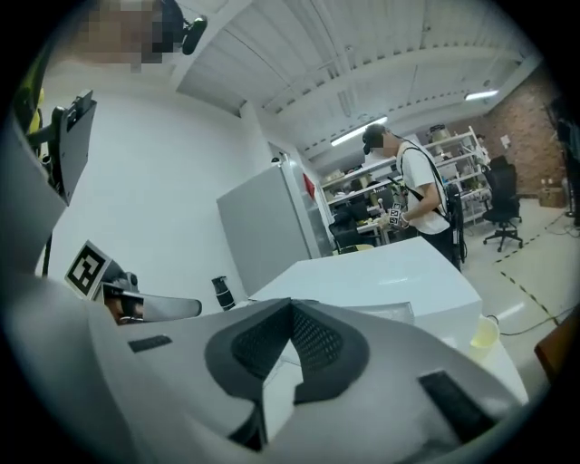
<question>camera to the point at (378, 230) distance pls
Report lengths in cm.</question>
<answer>I'd estimate 223.6 cm.</answer>
